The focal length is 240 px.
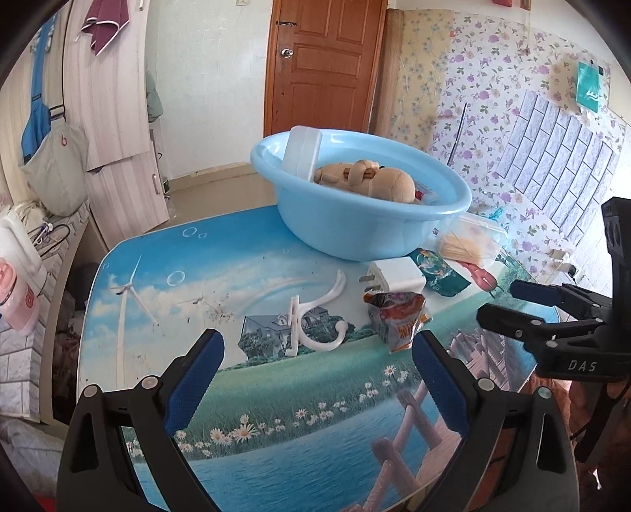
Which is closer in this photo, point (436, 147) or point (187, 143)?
point (187, 143)

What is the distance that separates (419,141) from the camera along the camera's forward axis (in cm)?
149.2

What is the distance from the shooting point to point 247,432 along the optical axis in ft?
0.424

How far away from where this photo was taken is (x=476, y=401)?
57 mm

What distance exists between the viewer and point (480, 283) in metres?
0.254

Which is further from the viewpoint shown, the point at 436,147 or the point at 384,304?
the point at 436,147

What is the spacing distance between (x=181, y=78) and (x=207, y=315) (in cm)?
151.7

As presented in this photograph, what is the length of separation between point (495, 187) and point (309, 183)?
1.471 m

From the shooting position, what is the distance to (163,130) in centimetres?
109.8

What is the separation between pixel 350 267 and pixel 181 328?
0.178 m

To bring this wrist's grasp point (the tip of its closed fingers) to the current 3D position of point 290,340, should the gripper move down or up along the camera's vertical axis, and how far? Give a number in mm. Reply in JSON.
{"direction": "down", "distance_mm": 26}

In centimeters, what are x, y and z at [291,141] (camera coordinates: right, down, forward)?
(-2.4, -11.5, 20.6)

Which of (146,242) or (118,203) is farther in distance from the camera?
(118,203)

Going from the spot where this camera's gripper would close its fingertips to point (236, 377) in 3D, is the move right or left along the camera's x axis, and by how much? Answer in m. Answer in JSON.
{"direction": "left", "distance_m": 0.059}

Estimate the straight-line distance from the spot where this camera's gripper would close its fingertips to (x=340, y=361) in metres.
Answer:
0.064

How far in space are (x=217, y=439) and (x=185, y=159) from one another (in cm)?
164.1

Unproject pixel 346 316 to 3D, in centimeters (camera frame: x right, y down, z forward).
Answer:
(2.6, 4.6, 20.8)

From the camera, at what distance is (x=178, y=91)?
38.80 inches

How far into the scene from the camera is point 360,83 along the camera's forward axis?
57.84 inches

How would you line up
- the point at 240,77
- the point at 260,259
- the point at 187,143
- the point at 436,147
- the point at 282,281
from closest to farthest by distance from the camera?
the point at 282,281, the point at 260,259, the point at 240,77, the point at 187,143, the point at 436,147

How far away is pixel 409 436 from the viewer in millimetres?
131

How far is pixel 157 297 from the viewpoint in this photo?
201mm

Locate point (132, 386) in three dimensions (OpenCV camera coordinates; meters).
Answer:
(-0.148, 0.098, 0.133)

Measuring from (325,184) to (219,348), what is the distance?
0.179m

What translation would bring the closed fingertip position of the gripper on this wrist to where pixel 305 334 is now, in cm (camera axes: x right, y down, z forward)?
(-0.9, 2.2, 6.1)

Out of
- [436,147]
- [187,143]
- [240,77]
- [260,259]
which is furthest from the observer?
[436,147]

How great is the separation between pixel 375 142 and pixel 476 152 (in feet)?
4.217
